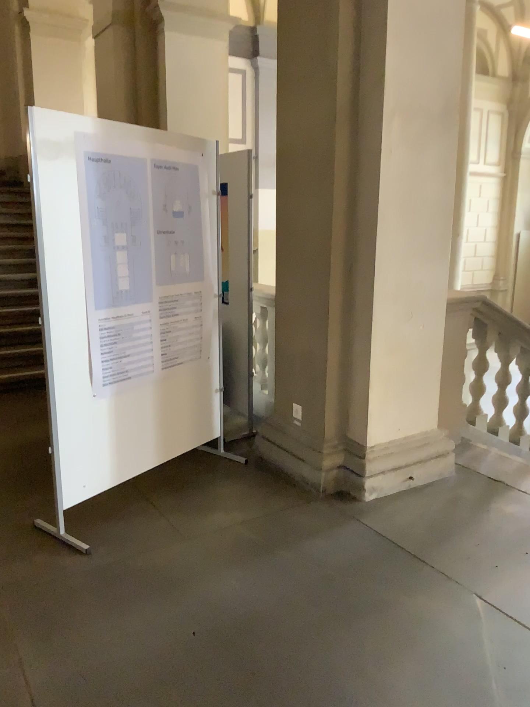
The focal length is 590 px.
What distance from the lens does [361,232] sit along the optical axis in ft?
10.1

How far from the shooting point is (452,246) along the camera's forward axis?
3336 mm

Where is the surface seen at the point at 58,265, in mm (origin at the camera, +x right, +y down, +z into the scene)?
(-935, -387, 2635)

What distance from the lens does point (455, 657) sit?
6.66ft

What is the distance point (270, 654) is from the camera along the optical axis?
2039 millimetres

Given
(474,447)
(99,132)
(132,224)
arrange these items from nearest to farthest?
(99,132) → (132,224) → (474,447)

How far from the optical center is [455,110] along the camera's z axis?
10.3 feet

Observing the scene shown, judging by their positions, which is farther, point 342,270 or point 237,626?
point 342,270

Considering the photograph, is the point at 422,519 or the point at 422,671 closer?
the point at 422,671

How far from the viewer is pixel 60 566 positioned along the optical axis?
8.41 ft

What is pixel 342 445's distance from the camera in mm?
3262

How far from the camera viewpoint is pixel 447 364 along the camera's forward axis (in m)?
3.69

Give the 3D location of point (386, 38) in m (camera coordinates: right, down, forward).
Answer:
(0.59, -1.52, 2.85)

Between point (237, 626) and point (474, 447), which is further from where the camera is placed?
point (474, 447)

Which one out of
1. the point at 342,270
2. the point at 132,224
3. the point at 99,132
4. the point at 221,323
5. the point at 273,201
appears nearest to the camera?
the point at 99,132

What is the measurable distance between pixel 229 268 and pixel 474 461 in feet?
6.77

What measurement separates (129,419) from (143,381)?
217 mm

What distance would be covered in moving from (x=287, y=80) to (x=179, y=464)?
2.32 metres

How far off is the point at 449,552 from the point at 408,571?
27 cm

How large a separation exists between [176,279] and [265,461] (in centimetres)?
128

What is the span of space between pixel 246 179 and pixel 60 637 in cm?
290

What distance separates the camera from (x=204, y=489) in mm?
3324

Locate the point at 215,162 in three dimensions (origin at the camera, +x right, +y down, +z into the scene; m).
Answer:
(-0.33, -1.24, 3.85)
